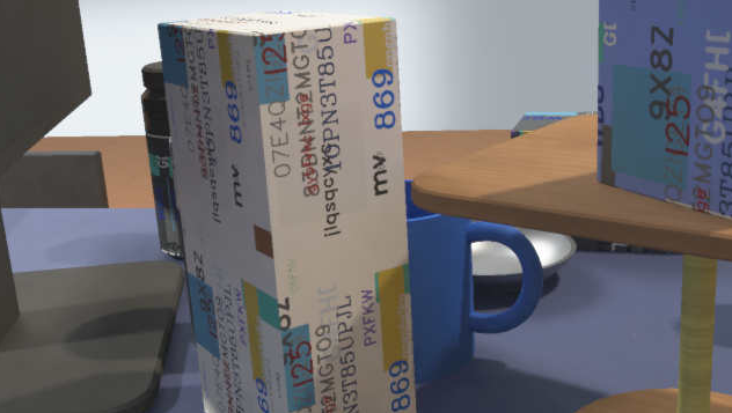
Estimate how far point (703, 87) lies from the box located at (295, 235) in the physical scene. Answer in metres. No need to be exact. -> About 0.15 m.
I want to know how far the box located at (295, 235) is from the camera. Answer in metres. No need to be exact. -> About 0.35 m.
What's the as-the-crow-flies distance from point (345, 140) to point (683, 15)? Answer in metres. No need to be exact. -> About 0.13 m.
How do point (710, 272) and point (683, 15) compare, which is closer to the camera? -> Point (683, 15).
